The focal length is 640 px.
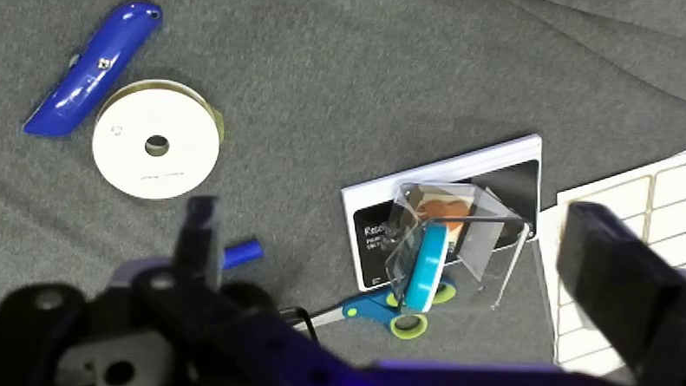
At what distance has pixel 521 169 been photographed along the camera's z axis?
652mm

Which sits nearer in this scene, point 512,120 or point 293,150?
point 293,150

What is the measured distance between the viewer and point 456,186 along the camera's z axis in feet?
2.039

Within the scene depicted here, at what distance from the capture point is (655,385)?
0.090 meters

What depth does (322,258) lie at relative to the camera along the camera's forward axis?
0.649 metres

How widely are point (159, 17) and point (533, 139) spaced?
14.73 inches

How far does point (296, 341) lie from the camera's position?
9.4 cm

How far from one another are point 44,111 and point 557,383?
1.525 feet

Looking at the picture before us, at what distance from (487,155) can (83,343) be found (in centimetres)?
56.0

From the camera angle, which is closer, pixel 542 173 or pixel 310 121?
pixel 310 121

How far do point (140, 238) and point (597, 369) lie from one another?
24.92 inches

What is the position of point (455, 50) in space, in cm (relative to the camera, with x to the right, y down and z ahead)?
(9.8, -12.5, 56.3)

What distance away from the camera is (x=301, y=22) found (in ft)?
1.661

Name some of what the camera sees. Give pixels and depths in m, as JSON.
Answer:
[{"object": "blue knife", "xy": [94, 68], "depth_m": 0.463}, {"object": "disc", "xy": [132, 156], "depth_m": 0.504}]

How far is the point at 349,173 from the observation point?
60.1 cm

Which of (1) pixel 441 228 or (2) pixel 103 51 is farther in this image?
(1) pixel 441 228

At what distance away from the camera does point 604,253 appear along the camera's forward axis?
149mm

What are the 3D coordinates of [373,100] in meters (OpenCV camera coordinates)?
(0.026, -0.083, 0.566)
